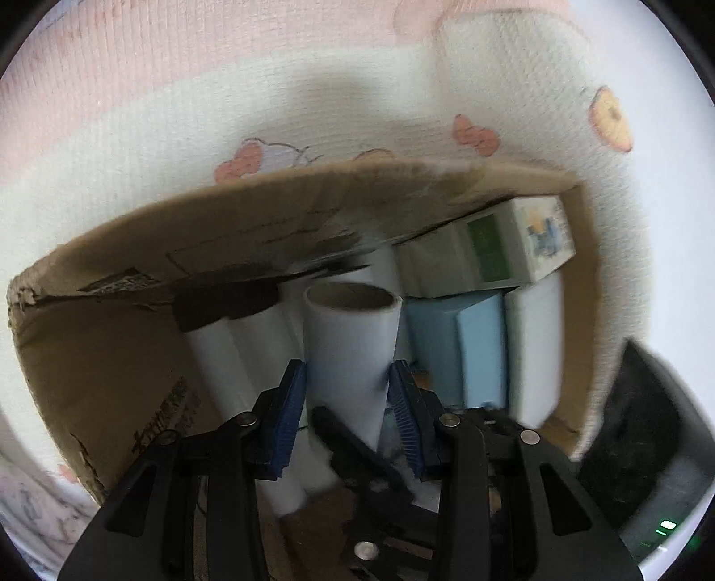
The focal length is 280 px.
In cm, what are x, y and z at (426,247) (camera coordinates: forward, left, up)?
(19.6, -5.4, 3.7)

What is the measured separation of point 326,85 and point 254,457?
1.039 ft

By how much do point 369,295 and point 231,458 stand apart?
0.094 meters

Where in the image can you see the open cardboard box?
[134, 250]

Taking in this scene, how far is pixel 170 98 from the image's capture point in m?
0.166

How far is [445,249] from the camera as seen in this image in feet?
0.593

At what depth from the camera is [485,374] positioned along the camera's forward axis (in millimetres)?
161

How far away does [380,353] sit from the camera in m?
0.111

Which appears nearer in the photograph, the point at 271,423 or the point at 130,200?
the point at 271,423

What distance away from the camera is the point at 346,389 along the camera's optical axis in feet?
0.366

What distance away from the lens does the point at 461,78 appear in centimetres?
19.3

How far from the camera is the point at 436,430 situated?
2.91 inches

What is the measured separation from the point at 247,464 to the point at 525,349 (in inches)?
7.19

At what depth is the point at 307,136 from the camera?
232mm

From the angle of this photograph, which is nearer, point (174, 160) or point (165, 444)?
point (165, 444)

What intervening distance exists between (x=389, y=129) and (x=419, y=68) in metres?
0.090

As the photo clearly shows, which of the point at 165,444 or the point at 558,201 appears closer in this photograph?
the point at 165,444

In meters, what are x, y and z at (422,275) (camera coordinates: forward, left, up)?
(0.210, -0.053, 0.017)
